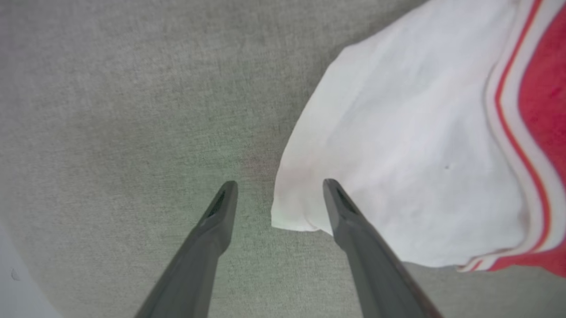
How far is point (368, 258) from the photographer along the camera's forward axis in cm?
6.6

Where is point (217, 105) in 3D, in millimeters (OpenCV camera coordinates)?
(-38, -28, 129)

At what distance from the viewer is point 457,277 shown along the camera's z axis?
0.132 m

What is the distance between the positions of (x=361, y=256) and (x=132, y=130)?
0.487ft

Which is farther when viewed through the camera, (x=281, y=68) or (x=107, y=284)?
(x=107, y=284)

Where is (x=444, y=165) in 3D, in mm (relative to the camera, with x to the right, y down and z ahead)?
(88, 7, 115)

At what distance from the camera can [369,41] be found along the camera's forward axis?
0.346ft

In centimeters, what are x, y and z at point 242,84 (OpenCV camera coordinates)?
(-2.2, -3.9, 12.4)

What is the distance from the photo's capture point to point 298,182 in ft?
0.408

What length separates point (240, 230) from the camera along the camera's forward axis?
0.142 meters

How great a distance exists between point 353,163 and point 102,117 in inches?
6.29

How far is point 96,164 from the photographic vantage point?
0.144m

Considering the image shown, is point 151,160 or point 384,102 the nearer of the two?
point 384,102

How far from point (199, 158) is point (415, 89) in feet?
0.418

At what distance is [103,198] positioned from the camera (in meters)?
0.149

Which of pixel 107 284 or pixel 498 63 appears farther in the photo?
pixel 107 284

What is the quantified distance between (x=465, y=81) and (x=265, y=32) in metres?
0.106

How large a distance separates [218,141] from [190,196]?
43 millimetres

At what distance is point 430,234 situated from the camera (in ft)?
0.399

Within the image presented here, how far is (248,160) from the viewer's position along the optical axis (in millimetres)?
132

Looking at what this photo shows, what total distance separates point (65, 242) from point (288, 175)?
0.183 metres
